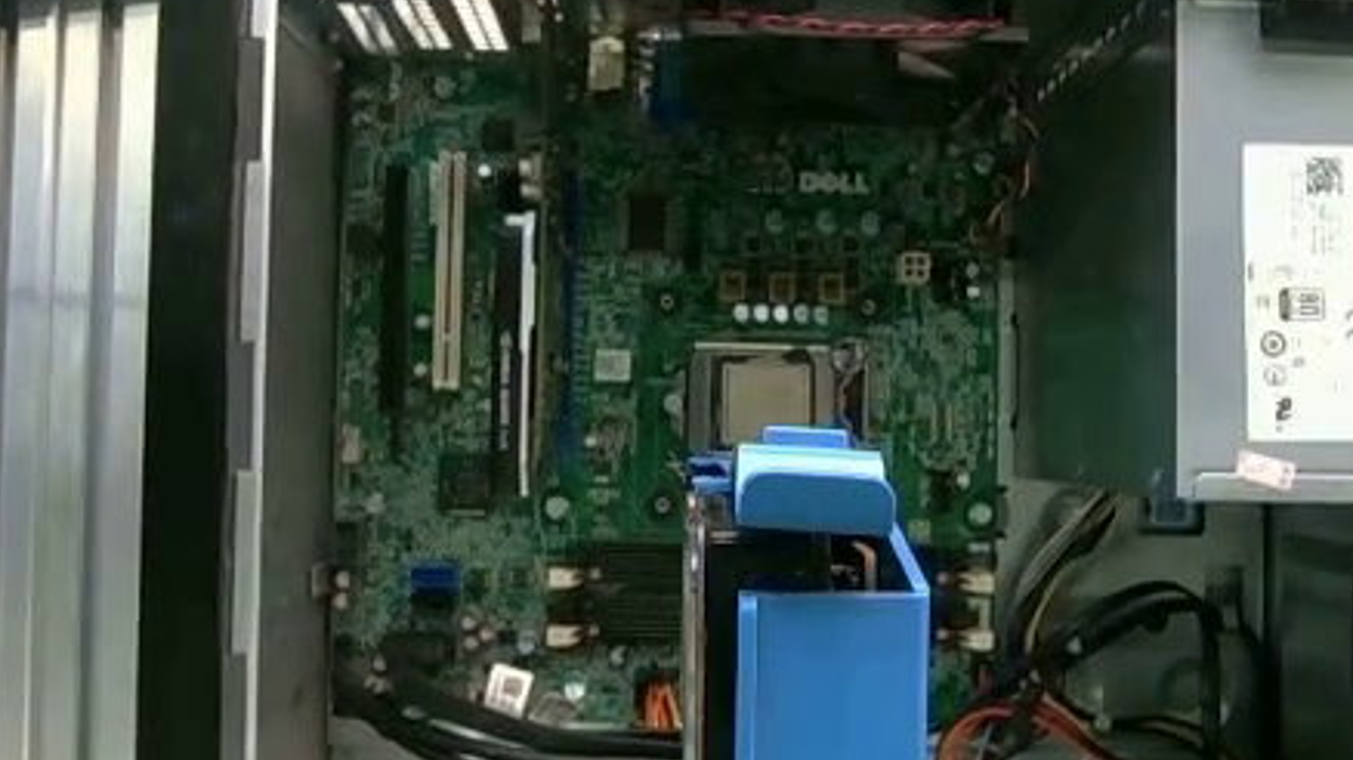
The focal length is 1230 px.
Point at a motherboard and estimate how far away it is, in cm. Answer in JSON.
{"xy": [600, 279], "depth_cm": 45.2}
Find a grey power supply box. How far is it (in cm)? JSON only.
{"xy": [1246, 304], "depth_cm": 31.8}
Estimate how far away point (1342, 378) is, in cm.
31.8
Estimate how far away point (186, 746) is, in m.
0.29
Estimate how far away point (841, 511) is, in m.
0.13
